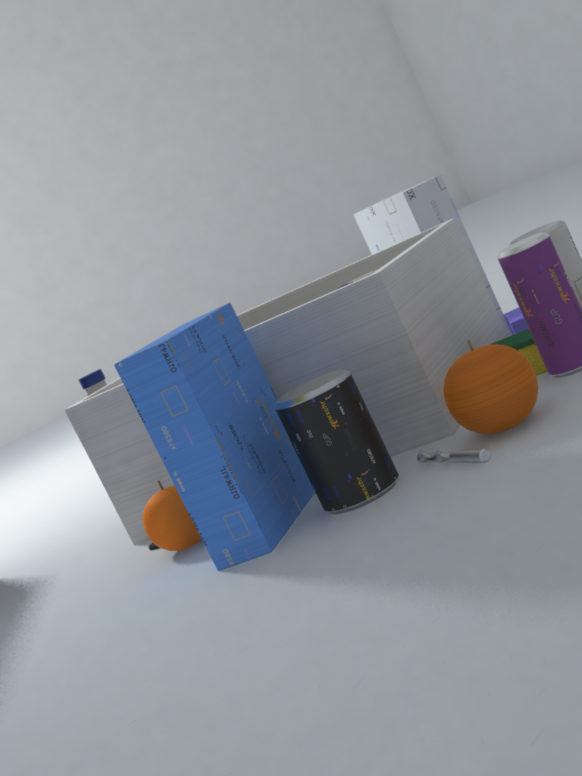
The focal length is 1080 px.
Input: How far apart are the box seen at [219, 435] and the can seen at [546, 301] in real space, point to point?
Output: 0.340 m.
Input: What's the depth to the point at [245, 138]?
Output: 4.176 m.
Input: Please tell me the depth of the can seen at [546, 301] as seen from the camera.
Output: 1.022 m.
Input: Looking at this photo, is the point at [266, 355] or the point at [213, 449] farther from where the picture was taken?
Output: The point at [266, 355].
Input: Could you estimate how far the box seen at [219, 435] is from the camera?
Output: 0.922 m.
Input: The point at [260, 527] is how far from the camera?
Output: 0.926 m.
